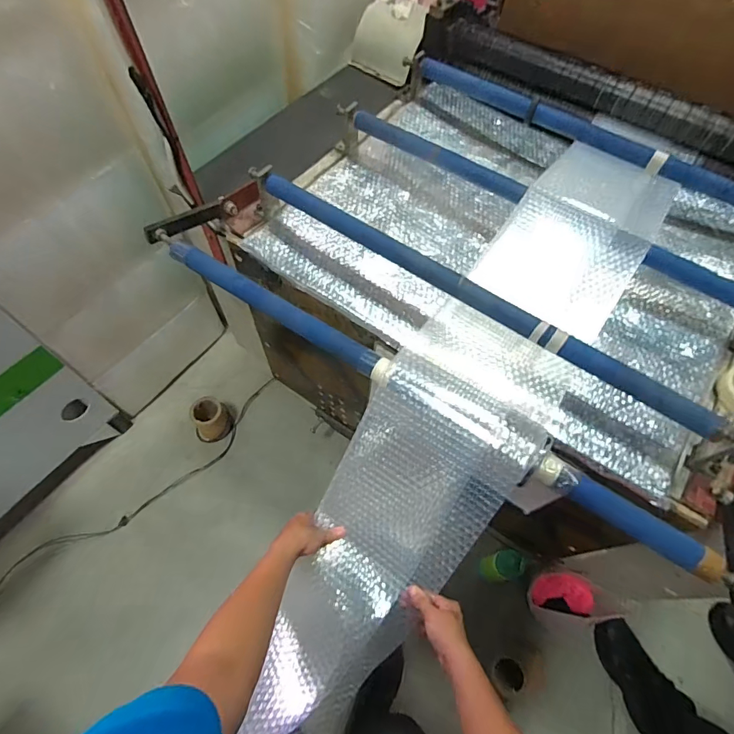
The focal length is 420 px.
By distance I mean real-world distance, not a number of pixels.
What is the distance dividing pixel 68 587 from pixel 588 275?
1534 millimetres

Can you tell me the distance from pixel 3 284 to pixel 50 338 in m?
0.194

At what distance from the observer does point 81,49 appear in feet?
2.717

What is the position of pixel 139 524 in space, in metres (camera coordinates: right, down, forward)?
(-0.702, 0.491, 1.284)

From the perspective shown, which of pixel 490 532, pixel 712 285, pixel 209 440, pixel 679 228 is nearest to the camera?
pixel 712 285

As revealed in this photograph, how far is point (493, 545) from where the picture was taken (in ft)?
3.716

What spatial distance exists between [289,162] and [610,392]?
0.924 meters

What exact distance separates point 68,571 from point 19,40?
127.5cm

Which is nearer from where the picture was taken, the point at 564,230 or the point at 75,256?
the point at 564,230

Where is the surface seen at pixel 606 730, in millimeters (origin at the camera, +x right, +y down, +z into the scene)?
(632, 960, 1071)

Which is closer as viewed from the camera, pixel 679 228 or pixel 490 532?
pixel 679 228

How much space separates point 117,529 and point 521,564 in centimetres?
116.9

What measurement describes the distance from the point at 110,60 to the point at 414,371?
0.904 meters

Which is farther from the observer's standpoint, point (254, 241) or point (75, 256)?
point (75, 256)

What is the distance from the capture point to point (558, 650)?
108.2 centimetres

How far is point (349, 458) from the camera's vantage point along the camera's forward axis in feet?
2.106

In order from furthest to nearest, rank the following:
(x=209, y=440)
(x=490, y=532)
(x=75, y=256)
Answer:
(x=209, y=440) → (x=490, y=532) → (x=75, y=256)

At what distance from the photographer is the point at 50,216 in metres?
0.901

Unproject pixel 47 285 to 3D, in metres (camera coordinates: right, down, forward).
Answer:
(-0.722, -0.181, 0.964)

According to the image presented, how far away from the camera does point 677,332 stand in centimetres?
74.2

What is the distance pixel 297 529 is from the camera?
0.583 meters

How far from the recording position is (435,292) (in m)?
0.790

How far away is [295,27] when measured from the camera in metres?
1.107
